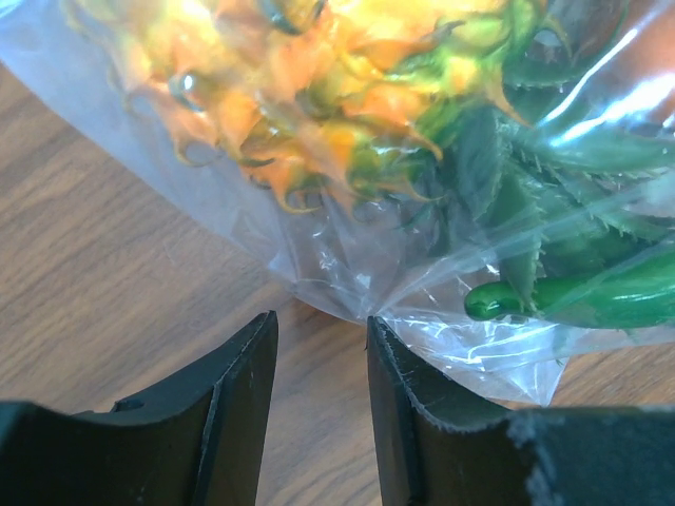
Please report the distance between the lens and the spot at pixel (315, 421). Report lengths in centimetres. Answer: 18.7 centimetres
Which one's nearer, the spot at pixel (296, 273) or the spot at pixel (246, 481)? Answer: the spot at pixel (246, 481)
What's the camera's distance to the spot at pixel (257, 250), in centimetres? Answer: 17.4 centimetres
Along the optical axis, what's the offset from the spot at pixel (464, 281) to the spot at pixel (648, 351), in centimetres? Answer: 2.5 centimetres
